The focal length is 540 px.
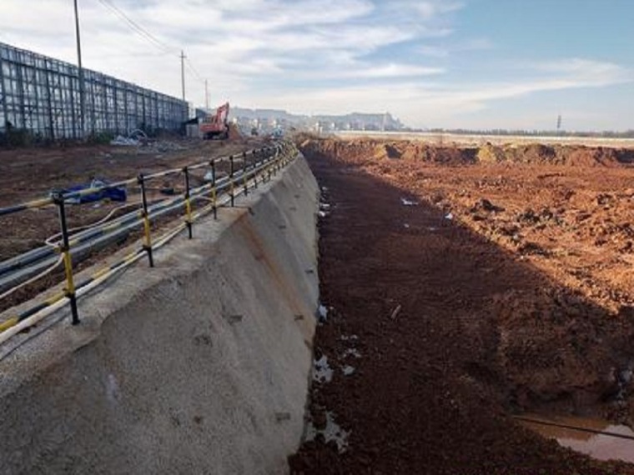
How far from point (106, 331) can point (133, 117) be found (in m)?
53.1

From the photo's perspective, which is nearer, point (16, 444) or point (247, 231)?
point (16, 444)

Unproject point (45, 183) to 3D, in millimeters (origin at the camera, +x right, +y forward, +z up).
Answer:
(-8377, 16516, 1660)

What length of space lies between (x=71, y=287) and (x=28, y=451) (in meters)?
1.49

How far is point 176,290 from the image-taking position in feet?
19.4

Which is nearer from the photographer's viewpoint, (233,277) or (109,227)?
(109,227)

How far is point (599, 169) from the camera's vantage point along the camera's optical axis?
45.2 metres

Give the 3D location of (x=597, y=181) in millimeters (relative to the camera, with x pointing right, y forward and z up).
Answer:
(19122, 36469, 3836)

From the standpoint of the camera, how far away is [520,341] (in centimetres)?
1054

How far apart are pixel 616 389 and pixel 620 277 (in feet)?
19.2

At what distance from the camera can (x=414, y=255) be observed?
16.4 metres

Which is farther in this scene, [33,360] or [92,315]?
[92,315]

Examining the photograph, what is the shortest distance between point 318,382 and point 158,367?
3.95 metres

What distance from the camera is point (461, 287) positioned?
44.4ft

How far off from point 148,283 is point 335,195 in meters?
24.3

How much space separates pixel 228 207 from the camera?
11.0m

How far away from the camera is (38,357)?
12.6ft

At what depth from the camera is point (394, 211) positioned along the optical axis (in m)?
24.6

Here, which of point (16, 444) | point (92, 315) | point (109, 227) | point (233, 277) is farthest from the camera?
point (233, 277)

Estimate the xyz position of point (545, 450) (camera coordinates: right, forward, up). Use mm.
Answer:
(3085, 7238, -2882)

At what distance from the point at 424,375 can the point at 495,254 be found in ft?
29.3

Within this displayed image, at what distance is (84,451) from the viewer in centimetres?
350

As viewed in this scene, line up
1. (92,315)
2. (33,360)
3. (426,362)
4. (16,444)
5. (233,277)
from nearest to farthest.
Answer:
1. (16,444)
2. (33,360)
3. (92,315)
4. (233,277)
5. (426,362)
